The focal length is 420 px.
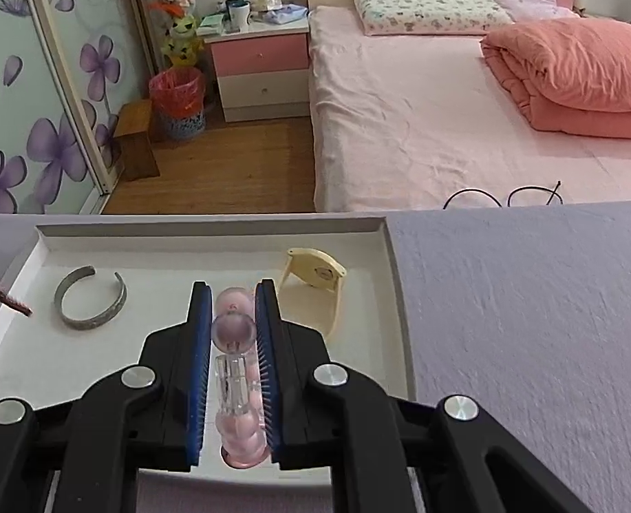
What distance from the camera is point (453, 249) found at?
0.36m

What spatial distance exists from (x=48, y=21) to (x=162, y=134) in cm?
83.4

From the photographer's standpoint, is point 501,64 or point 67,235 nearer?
point 67,235

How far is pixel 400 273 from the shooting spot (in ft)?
0.98

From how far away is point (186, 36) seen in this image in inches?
68.61

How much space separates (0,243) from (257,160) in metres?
1.43

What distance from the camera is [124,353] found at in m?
0.29

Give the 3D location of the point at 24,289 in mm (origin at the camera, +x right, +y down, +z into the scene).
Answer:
(-261, 40, 322)

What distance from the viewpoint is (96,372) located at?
278 millimetres

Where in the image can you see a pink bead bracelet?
(233, 333)

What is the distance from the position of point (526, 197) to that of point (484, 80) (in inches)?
23.44

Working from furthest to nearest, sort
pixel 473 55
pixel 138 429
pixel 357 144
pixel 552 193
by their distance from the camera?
pixel 473 55
pixel 357 144
pixel 552 193
pixel 138 429

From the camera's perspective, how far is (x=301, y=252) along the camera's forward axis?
0.999ft

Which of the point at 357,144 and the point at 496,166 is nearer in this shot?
the point at 496,166

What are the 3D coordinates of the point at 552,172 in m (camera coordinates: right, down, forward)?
(0.588, -0.175, 0.910)

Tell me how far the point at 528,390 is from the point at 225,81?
6.146 ft

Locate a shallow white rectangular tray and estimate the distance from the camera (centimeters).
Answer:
(389,292), 31.5 centimeters

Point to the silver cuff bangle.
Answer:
(91, 299)

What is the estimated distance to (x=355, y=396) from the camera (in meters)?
0.07

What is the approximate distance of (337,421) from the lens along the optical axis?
7.1 cm
